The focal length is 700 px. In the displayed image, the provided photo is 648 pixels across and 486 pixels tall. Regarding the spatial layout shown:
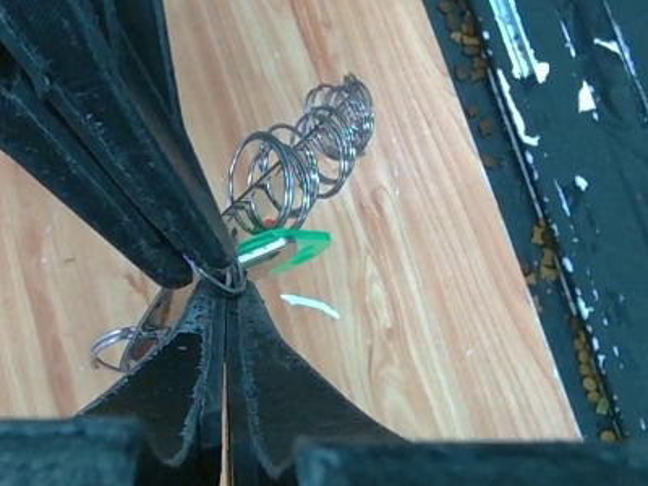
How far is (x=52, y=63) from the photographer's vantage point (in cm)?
9.5

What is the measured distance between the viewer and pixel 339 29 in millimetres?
399

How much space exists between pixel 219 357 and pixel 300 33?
0.329 m

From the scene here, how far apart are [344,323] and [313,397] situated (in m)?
0.302

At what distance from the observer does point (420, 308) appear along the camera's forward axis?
0.384 meters

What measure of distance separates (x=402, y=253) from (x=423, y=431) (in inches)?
3.69

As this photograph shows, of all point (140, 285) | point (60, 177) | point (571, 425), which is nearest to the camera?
point (60, 177)

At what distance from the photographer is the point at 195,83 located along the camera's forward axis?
40.6cm

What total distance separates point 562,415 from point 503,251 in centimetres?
8.7

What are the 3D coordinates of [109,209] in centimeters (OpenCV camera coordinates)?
(-3.5, -0.5, 11.0)

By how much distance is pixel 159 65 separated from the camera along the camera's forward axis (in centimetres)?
13.2

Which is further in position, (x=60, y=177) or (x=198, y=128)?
(x=198, y=128)

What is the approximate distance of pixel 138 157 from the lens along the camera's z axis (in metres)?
0.107

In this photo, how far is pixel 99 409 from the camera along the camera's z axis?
8.0cm

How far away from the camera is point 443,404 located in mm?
380

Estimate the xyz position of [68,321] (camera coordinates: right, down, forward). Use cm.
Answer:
(-15.2, 4.7, 40.4)

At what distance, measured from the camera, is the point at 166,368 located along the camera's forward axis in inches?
3.71

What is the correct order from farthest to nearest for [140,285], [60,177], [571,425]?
[140,285]
[571,425]
[60,177]

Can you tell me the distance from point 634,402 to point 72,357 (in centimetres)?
30.2

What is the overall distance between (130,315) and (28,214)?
0.091 metres

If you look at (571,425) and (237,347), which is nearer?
(237,347)

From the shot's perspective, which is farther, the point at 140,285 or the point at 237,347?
the point at 140,285

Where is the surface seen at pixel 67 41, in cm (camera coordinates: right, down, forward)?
(-3.6, -2.8, 9.4)
